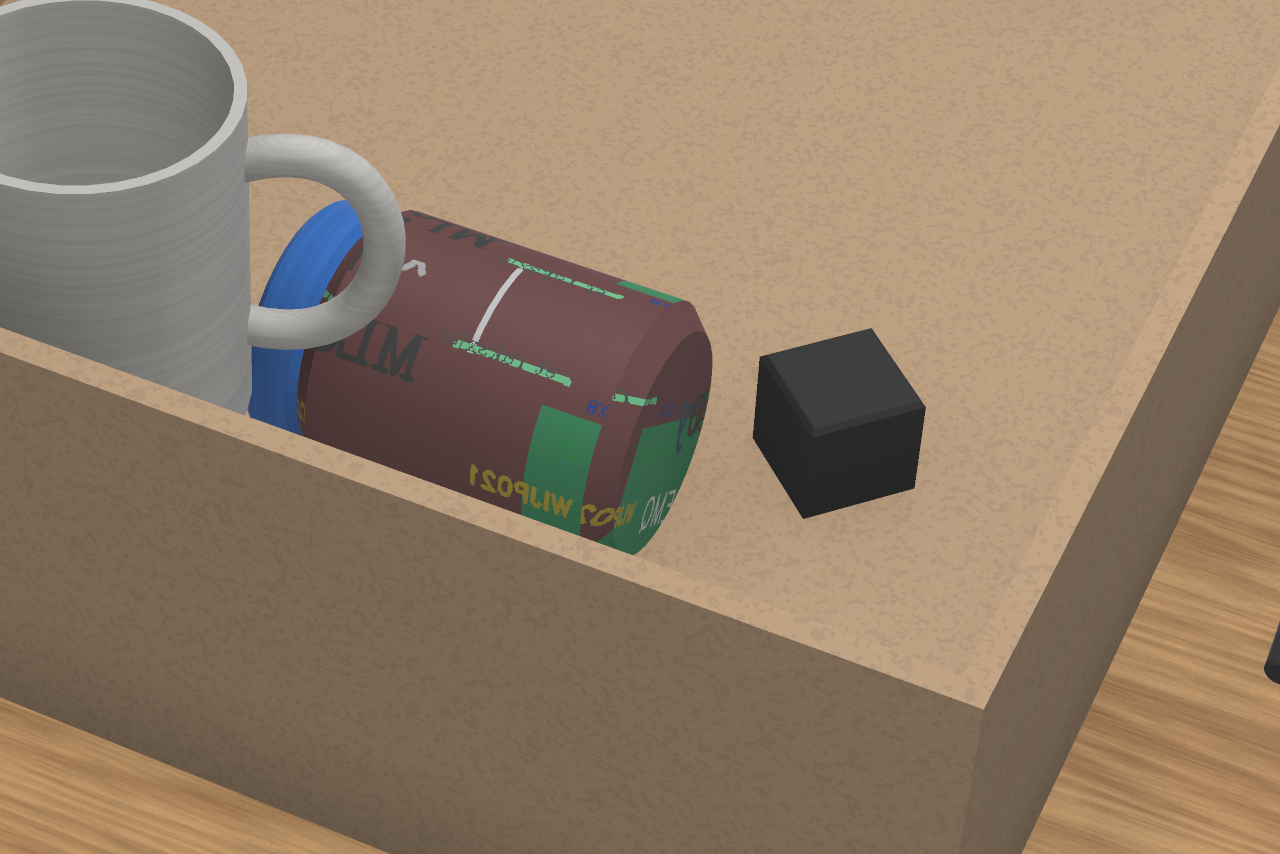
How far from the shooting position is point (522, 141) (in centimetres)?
89.1

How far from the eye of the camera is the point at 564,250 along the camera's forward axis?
85.6cm

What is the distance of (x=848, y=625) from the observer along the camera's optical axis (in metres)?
0.757

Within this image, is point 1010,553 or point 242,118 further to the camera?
point 1010,553

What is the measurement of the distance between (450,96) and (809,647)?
0.354 meters

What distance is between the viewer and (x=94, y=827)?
2.316 ft

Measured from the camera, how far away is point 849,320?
83.9cm

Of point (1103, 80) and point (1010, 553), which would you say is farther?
point (1103, 80)

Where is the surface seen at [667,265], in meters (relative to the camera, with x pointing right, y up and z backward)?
(0.008, 0.046, -0.853)

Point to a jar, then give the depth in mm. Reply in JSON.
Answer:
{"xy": [496, 376], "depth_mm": 726}

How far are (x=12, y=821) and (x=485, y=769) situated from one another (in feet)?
0.396

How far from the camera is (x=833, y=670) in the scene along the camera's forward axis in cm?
59.5

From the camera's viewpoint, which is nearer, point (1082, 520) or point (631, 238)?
point (1082, 520)

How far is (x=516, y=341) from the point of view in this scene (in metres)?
0.727

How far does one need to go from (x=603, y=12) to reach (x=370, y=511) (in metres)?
0.348

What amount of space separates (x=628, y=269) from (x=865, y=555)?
4.92 inches

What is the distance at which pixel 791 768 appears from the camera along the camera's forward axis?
2.034 feet

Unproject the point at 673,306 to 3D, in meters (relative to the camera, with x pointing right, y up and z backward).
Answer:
(0.008, 0.029, -0.739)
